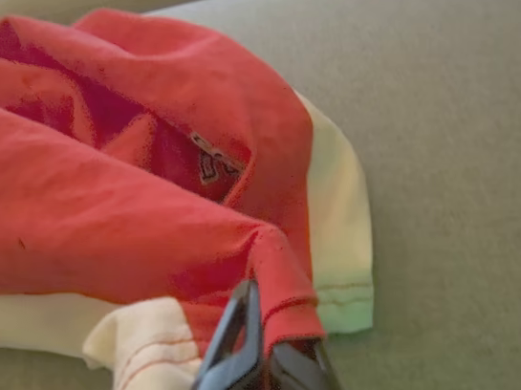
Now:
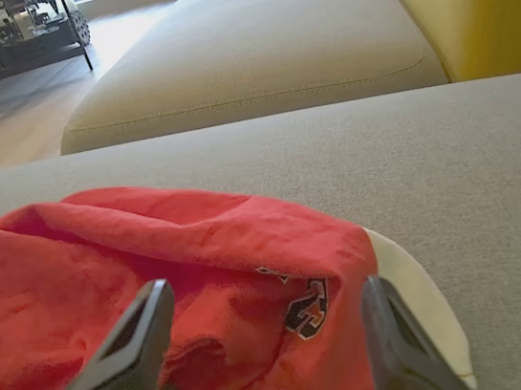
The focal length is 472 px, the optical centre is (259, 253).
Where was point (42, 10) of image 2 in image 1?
out of view
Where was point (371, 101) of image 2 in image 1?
out of view
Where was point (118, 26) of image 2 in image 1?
out of view
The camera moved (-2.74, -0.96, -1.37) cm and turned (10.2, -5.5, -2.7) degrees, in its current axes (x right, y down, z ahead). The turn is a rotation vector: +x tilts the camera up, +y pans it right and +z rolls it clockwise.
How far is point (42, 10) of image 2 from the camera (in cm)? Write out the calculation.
Match in image 1: out of view, so can't triangulate
Estimated depth ≈ 293.2 cm
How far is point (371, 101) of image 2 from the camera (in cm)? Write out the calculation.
Match in image 1: out of view, so can't triangulate
Estimated depth ≈ 42.2 cm
